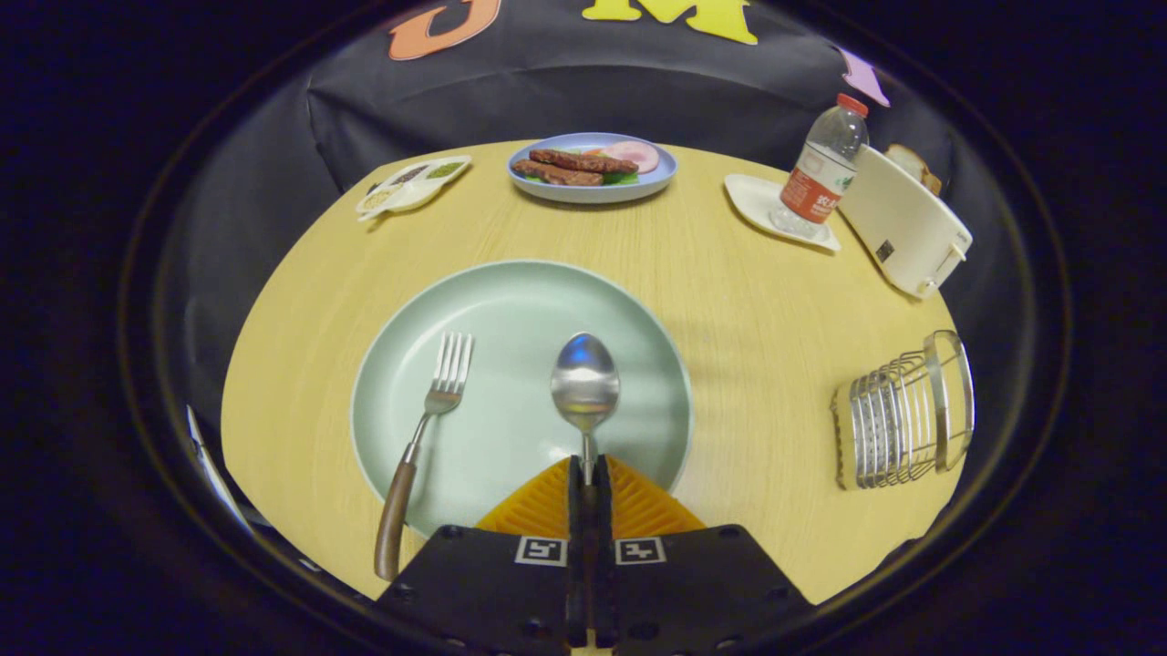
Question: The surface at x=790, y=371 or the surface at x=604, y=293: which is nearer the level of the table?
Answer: The surface at x=790, y=371.

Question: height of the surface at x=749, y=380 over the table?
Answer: 0.0 cm.

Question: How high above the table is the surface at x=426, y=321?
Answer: 1.8 cm.

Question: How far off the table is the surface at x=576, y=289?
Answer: 1.7 cm.

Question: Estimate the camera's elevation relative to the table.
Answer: 17.8 cm.

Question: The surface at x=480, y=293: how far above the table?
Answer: 1.6 cm.

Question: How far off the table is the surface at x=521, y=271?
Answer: 2.5 cm.

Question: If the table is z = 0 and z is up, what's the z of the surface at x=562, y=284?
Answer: 1.8 cm.

